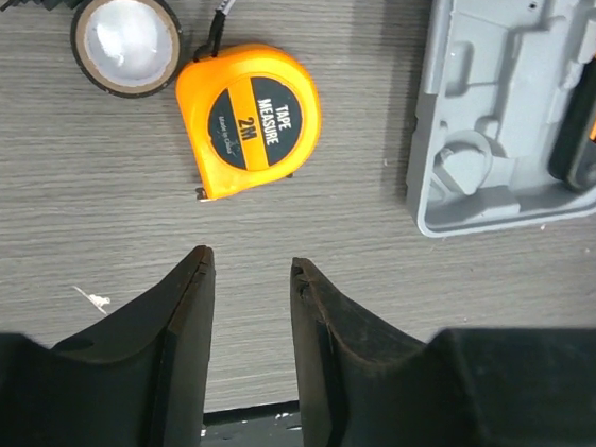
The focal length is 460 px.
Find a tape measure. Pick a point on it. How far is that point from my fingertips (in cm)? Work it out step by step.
Where the fingertips would meet: pixel (249, 265), depth: about 14.9 cm
Tape measure: pixel (248, 96), depth: about 18.6 cm
Forward = object depth - fingertip depth = 18.6 - 14.9 = 3.7 cm
Right of the fingertips: about -0.1 cm
Down from the fingertips: about -6.4 cm
Straight-line distance = sqrt(forward^2 + right^2 + down^2) = sqrt(3.7^2 + (-0.1)^2 + (-6.4)^2) = 7.4 cm
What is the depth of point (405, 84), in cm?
22.1
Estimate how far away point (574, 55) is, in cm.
22.0
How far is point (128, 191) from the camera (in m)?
0.216
